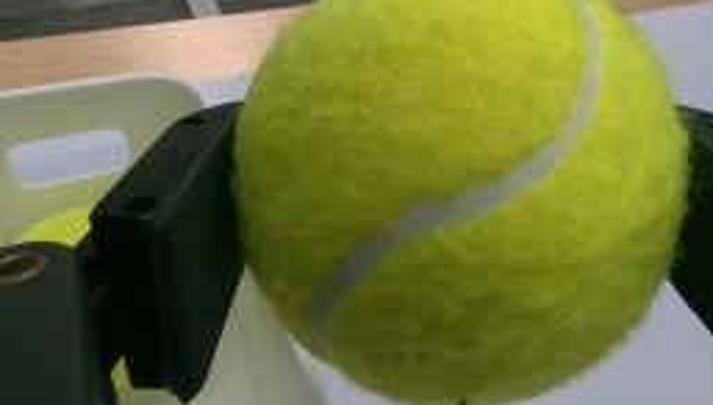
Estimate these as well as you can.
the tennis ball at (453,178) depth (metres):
0.072
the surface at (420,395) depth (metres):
0.085
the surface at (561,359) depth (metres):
0.079
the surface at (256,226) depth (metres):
0.091
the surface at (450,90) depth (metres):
0.072
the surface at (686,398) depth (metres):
0.262
